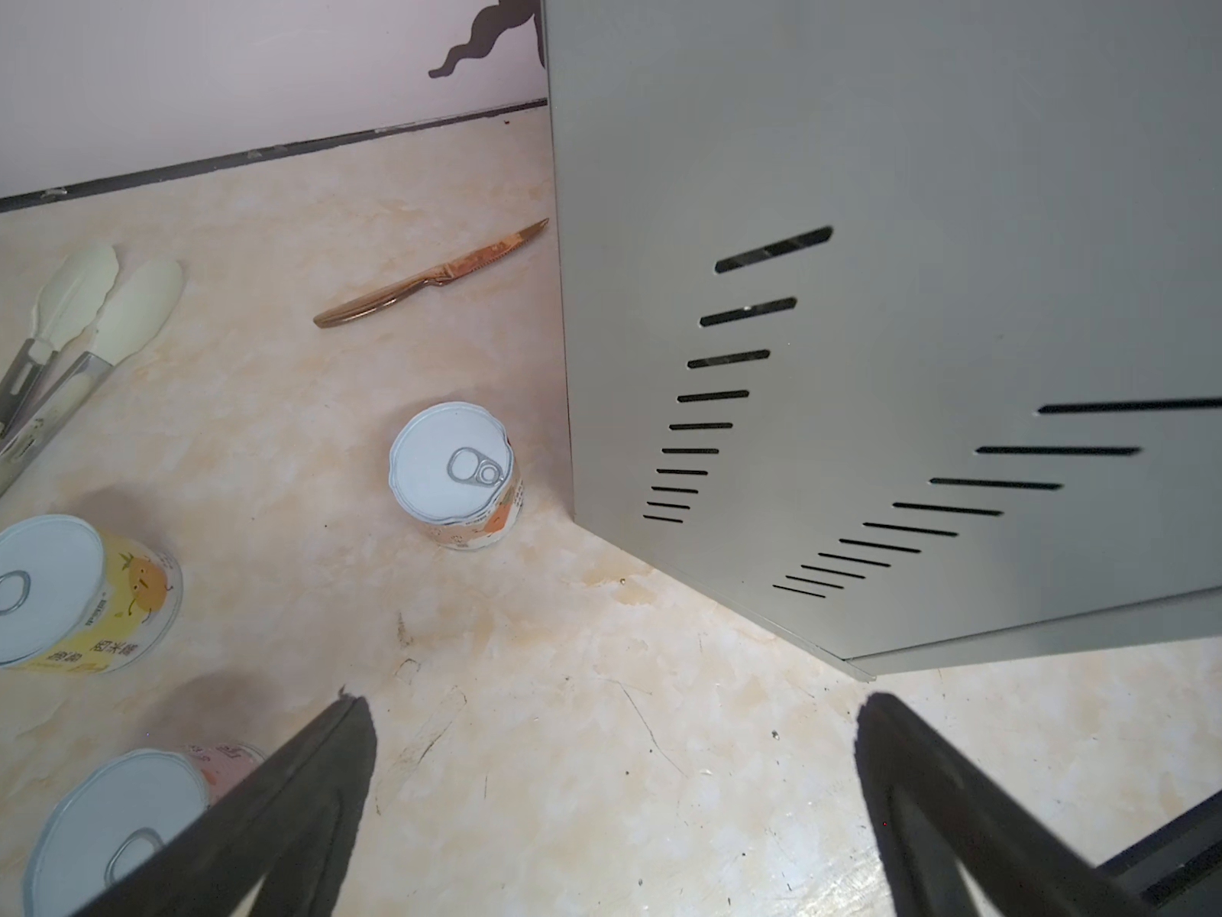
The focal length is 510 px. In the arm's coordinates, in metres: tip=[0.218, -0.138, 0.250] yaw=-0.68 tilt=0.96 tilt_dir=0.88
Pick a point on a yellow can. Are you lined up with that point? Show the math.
Yellow can: at (63, 600)
Where the gripper would land if it went straight down: (598, 735)
Offset right in the image ≈ -0.281 m
Offset up in the image ≈ 0.061 m
Image right, in the arm's axes = (cos(yaw), sin(yaw)) = (cos(-0.68), sin(-0.68)) = (0.778, -0.629)
Image up, in the arm's axes = (-sin(yaw), cos(yaw)) = (0.629, 0.778)
Move = offset right × image right + offset up × image up = -0.281 × (0.778, -0.629) + 0.061 × (0.629, 0.778) = (-0.180, 0.224) m
Target = tip + move = (0.218, -0.138) + (-0.180, 0.224) = (0.038, 0.086) m
Length of the move = √((-0.180)² + 0.224²) = 0.287 m
Lined up (within 0.02 m)? 0.287 ≥ 0.02, so no
